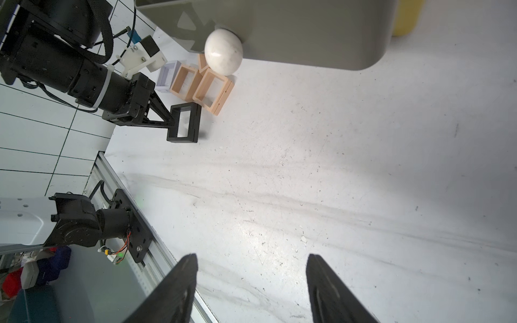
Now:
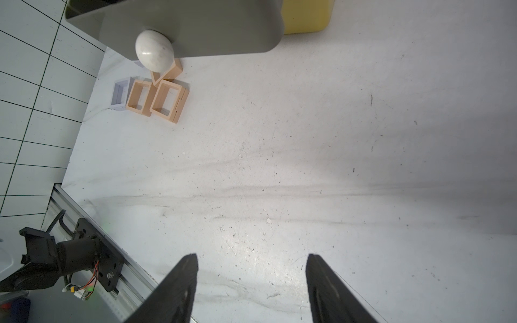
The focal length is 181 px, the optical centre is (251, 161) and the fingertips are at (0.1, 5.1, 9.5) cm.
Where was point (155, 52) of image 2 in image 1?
[226, 55]
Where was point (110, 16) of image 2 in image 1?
[183, 10]
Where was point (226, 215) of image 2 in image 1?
[257, 221]
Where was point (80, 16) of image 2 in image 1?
[150, 5]
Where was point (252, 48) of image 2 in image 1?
[344, 65]
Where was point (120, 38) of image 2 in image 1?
[189, 34]
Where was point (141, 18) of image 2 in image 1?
[217, 16]
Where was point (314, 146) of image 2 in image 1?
[370, 170]
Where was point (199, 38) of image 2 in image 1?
[277, 45]
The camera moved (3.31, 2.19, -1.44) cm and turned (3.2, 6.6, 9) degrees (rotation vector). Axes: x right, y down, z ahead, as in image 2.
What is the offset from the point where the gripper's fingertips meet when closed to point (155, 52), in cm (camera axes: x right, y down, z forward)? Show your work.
Match in image 1: (226, 55)
Lens distortion: small
With the camera's turn undone = (226, 55) rotated by (-3.2, -6.6, -9) degrees = (190, 72)
Parallax in x = 190 - 155 = 35 px
Pixels from centre = 190 - 251 = -61 px
Depth = (focal length * move right - pixels from centre * move ahead) / parallax = (181 * 3.31 - (-61) * (-1.44)) / 35 = (599.11 - 87.84) / 35 = 511.27 / 35 = 14.6 cm
Right of the camera ~ -7.8 cm
Down from the camera ~ -8.2 cm
Offset = (right, down, depth) - fingertips = (-7.8, -8.2, 14.6) - (0.1, 5.1, 9.5) = (-7.9, -13.3, 5.1) cm
Would the fingertips close on that exact spot? no
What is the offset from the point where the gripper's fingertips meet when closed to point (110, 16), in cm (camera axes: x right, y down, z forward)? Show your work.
Match in image 1: (183, 10)
Lens distortion: small
With the camera's turn undone = (183, 10) rotated by (-3.2, -6.6, -9) degrees = (139, 32)
Parallax in x = 139 - 110 = 29 px
Pixels from centre = 139 - 251 = -112 px
Depth = (focal length * move right - pixels from centre * move ahead) / parallax = (181 * 3.31 - (-112) * (-1.44)) / 29 = (599.11 - 161.28) / 29 = 437.83 / 29 = 15.1 cm
Right of the camera ~ -11.8 cm
Down from the camera ~ -11.4 cm
Offset = (right, down, depth) - fingertips = (-11.8, -11.4, 15.1) - (0.1, 5.1, 9.5) = (-11.9, -16.5, 5.6) cm
Would the fingertips close on that exact spot? no
